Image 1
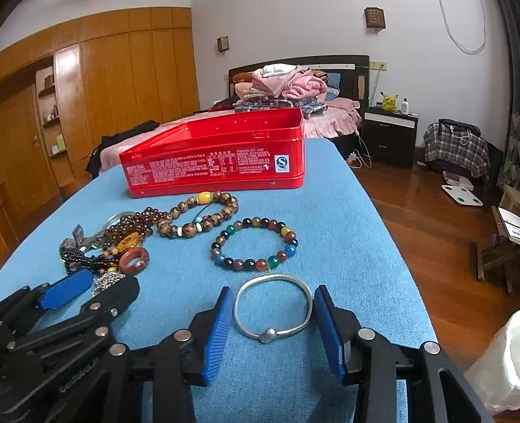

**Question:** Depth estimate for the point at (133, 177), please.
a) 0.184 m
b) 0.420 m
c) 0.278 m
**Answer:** c)

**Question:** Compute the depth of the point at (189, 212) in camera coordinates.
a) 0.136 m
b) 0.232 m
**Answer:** b)

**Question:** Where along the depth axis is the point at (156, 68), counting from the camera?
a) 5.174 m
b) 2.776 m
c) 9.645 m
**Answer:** b)

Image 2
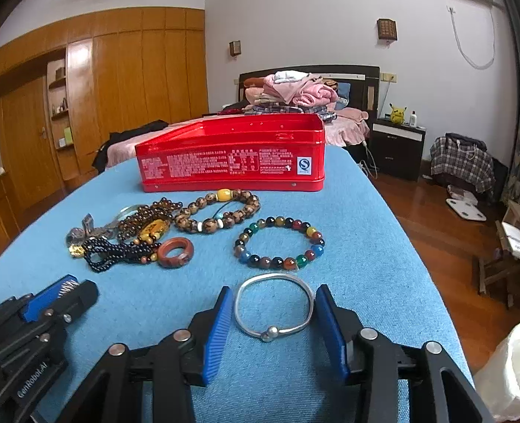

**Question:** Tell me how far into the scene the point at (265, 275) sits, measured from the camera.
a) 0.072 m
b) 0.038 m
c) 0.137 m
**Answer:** c)

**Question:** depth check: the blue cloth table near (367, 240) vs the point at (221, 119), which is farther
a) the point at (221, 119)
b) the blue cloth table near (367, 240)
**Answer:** a)

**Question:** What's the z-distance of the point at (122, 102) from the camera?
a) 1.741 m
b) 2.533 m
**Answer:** b)

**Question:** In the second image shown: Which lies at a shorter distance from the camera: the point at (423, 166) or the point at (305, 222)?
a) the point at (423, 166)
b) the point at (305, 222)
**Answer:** b)

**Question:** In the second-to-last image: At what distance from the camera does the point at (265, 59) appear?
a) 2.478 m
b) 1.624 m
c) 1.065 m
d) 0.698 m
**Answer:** a)

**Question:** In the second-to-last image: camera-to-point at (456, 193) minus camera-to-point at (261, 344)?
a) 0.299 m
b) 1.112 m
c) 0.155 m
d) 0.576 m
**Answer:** b)

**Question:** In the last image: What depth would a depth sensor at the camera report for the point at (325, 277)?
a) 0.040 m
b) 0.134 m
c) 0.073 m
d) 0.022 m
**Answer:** b)

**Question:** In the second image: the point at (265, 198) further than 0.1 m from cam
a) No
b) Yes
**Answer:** b)

